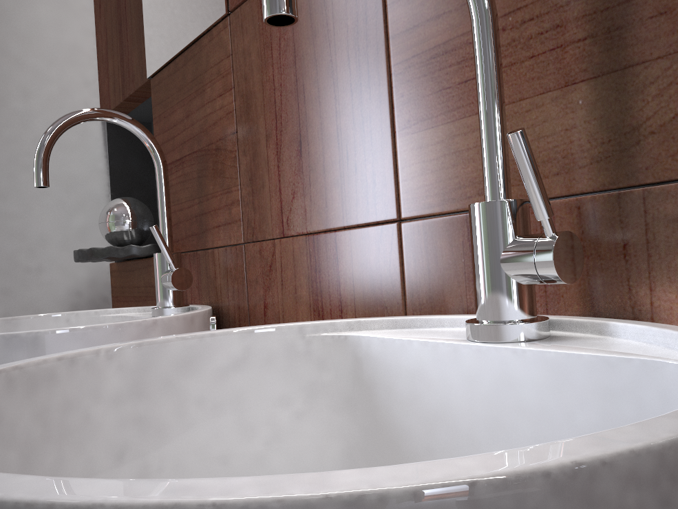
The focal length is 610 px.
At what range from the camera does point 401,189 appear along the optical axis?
579 millimetres

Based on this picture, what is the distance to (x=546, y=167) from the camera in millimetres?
452

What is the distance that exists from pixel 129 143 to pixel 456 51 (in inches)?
41.0

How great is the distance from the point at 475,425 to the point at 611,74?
0.25 m

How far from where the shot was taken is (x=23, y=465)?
1.23 feet

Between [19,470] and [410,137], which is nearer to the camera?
[19,470]

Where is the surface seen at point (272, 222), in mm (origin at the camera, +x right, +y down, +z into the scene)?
(-84, -41, 772)

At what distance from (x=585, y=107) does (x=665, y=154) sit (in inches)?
2.6

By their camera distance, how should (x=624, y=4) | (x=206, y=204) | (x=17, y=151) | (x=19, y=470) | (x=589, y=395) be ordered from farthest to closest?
(x=17, y=151) > (x=206, y=204) > (x=624, y=4) > (x=19, y=470) > (x=589, y=395)

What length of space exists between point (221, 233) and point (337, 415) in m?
0.44

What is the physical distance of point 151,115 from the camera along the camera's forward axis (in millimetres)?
1356

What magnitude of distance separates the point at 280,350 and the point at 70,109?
103cm

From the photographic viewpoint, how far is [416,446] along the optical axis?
0.46 metres

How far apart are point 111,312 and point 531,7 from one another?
0.83 metres

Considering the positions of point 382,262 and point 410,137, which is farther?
point 382,262

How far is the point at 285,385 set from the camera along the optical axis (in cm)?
52

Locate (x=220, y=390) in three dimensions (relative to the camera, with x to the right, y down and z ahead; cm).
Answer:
(-10, 11, 50)

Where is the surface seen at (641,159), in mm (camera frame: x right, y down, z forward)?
(196, -62, 396)

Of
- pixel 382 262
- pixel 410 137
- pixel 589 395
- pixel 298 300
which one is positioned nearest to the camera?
pixel 589 395

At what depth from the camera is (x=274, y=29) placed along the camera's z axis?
2.46 feet

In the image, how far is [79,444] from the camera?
418mm

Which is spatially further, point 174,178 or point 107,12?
point 107,12

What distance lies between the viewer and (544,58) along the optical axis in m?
0.45
